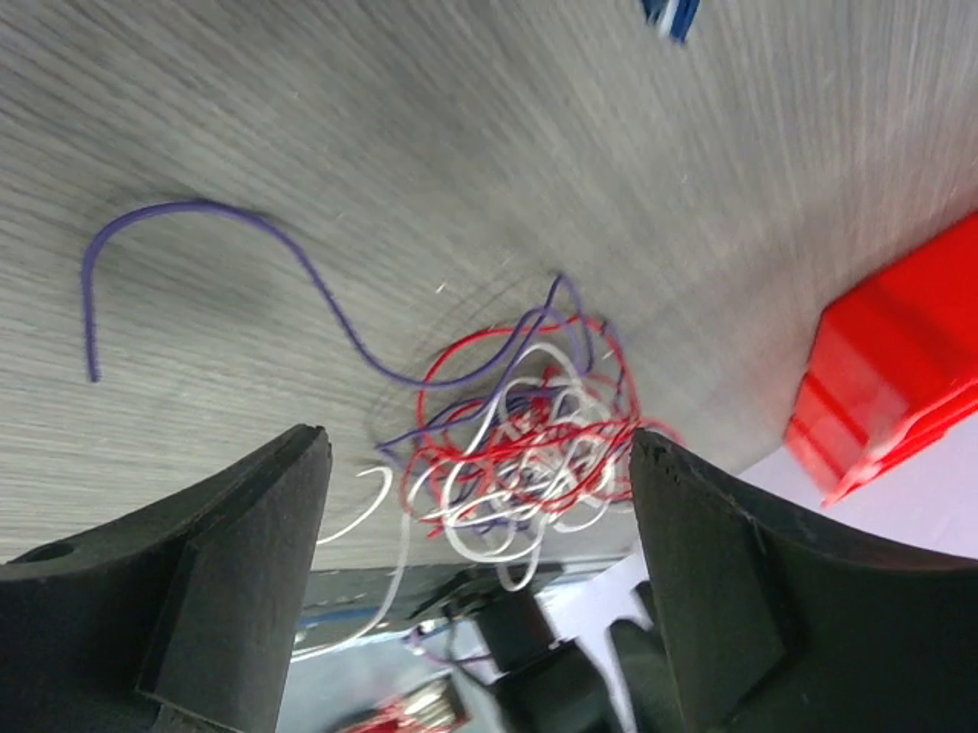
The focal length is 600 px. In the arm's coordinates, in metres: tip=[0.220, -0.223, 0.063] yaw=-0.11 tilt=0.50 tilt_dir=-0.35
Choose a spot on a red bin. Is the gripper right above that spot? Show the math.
Red bin: pixel (891, 377)
Spot straight below the gripper: (395, 302)
Gap right in the image ~ 0.249 m
Gap up in the image ~ -0.139 m
Image right, in the arm's axes = (cos(yaw), sin(yaw)) = (cos(-0.11), sin(-0.11)) = (0.994, -0.110)
Image up, in the arm's axes = (-sin(yaw), cos(yaw)) = (0.110, 0.994)
Move = gap right * image right + gap up * image up = 0.249 * (0.994, -0.110) + (-0.139) * (0.110, 0.994) = (0.232, -0.166) m
Goal = tip + move = (0.220, -0.223) + (0.232, -0.166) = (0.452, -0.389) m
Length of the move = sqrt(0.232**2 + (-0.166)**2) = 0.285 m
Lined up (within 0.02 m)? 0.285 >= 0.02, so no
